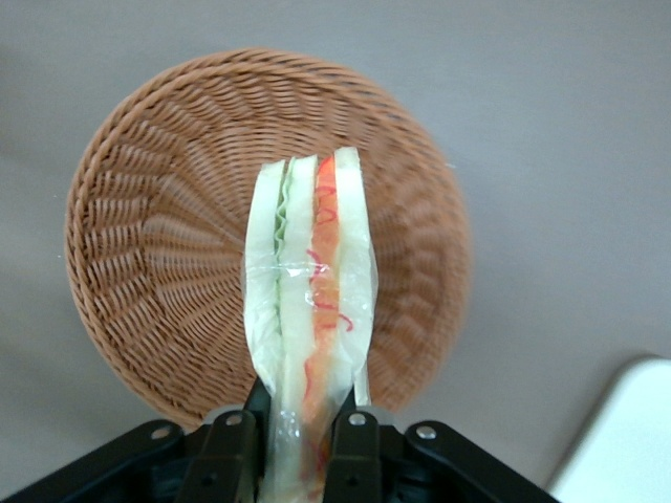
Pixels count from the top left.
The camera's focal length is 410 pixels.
Query: i need the depth for pixel (390, 188)
(Unit: cm)
Result: 30.9
Query: Checking: how far is the sandwich at (310, 304) from my camera right now (cm)?
Result: 14.4
Query: Estimate the true distance between pixel (390, 188) and the basket at (157, 241). (Unit: cm)
Result: 19.5
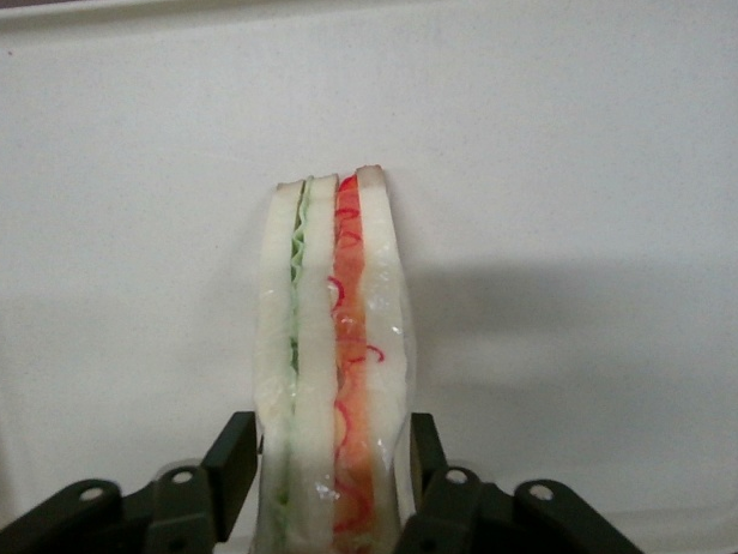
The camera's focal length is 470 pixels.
Query: i need the depth for pixel (309, 31)
(Unit: cm)
Result: 19.1
Query: Checking: how far is the sandwich at (330, 302) from my camera right now (cm)?
Result: 15.7
Query: Estimate the true distance between the tray at (582, 134) and pixel (708, 138). (Unit: cm)
Result: 5.2
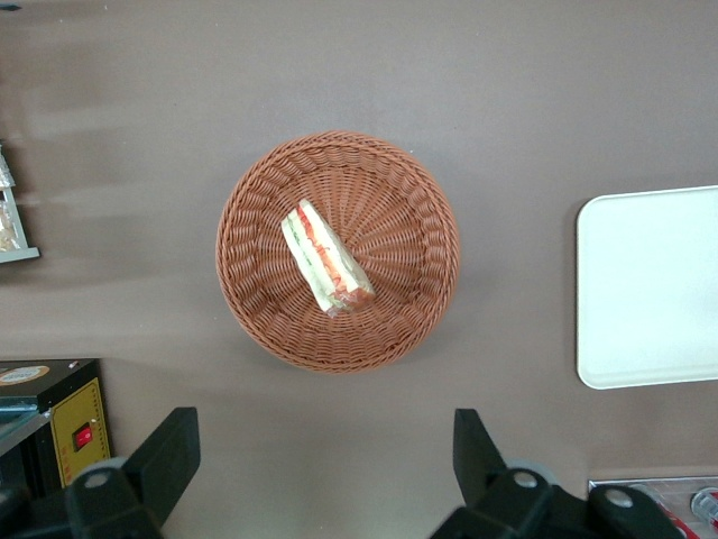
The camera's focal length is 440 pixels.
Query: i need the depth for the sandwich at (327, 262)
(Unit: cm)
Result: 47.7
Query: Checking: how far is pixel (405, 392) from my camera right now (cm)?
Result: 61.4
Query: Estimate the true distance between the sandwich at (327, 262) and pixel (661, 79). (Unit: cm)
Result: 47.1
